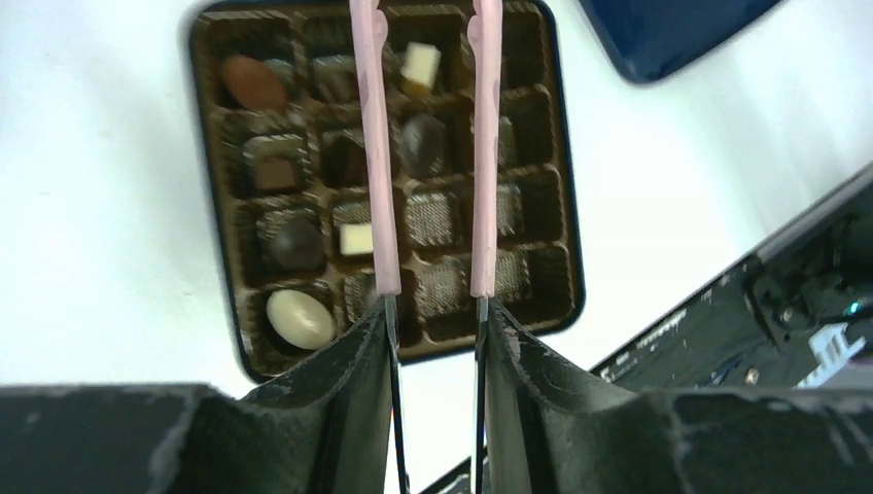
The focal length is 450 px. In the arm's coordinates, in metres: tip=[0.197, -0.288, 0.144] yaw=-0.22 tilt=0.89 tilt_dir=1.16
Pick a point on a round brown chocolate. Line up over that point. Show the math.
Round brown chocolate: at (299, 241)
Spot straight below the gripper: (401, 282)
Gap right in the image ≈ -0.053 m
Gap up in the image ≈ 0.023 m
Image right, in the arm's axes = (cos(yaw), sin(yaw)) = (cos(-0.22), sin(-0.22)) = (0.976, -0.218)
Image up, in the arm's axes = (-sin(yaw), cos(yaw)) = (0.218, 0.976)
Move = gap right × image right + gap up × image up = -0.053 × (0.976, -0.218) + 0.023 × (0.218, 0.976) = (-0.047, 0.034) m
Goal = tip + move = (0.197, -0.288) + (-0.047, 0.034) = (0.150, -0.254) m
Length of the move = √((-0.047)² + 0.034²) = 0.058 m
Already lined up (within 0.02 m)? 0.058 ≥ 0.02, so no
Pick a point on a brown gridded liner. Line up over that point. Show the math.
Brown gridded liner: at (289, 35)
Spot straight below the gripper: (401, 282)
Gap right in the image ≈ -0.054 m
Gap up in the image ≈ 0.124 m
Image right, in the arm's axes = (cos(yaw), sin(yaw)) = (cos(-0.22), sin(-0.22)) = (0.976, -0.218)
Image up, in the arm's axes = (-sin(yaw), cos(yaw)) = (0.218, 0.976)
Move = gap right × image right + gap up × image up = -0.054 × (0.976, -0.218) + 0.124 × (0.218, 0.976) = (-0.026, 0.133) m
Goal = tip + move = (0.197, -0.288) + (-0.026, 0.133) = (0.171, -0.155) m
Length of the move = √((-0.026)² + 0.133²) = 0.136 m
Already lined up (within 0.02 m)? 0.136 ≥ 0.02, so no
